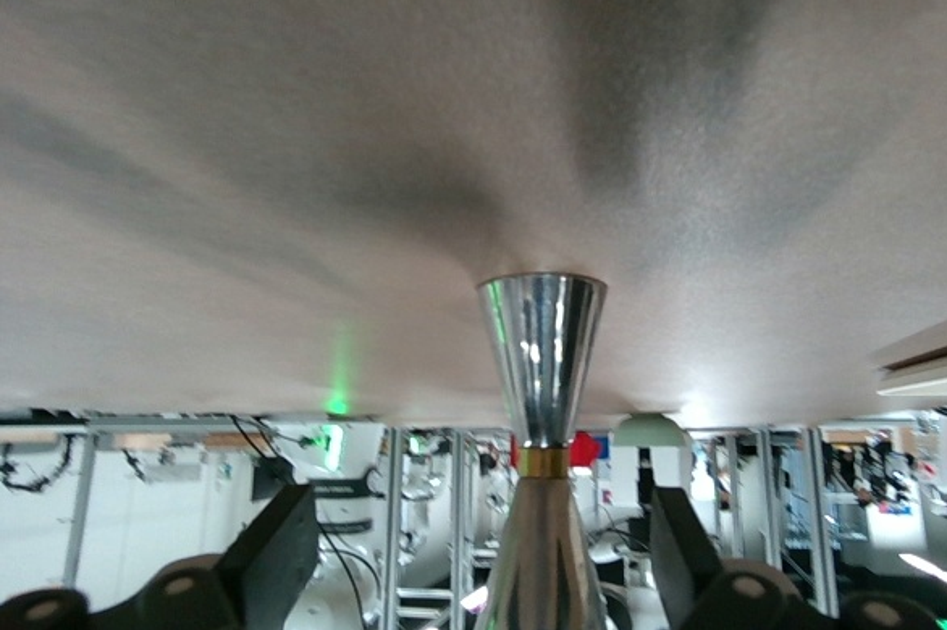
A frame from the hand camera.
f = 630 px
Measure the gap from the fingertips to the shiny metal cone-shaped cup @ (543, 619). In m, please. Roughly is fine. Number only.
0.03
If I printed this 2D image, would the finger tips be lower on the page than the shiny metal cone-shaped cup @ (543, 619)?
no
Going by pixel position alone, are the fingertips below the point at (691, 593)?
no
